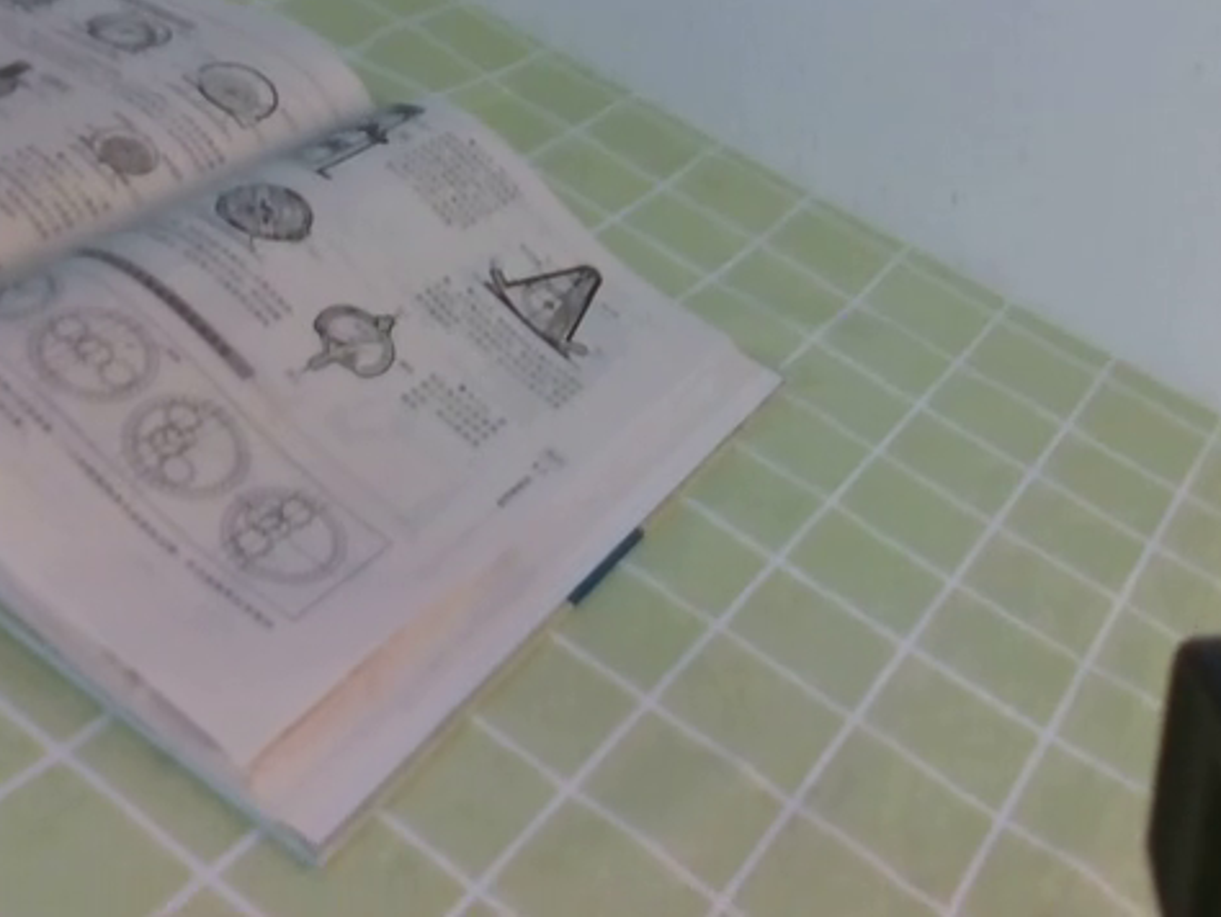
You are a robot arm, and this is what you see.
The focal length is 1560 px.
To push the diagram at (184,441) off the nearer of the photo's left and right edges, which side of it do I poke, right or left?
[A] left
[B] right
[B]

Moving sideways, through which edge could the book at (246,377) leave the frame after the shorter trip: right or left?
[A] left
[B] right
[A]

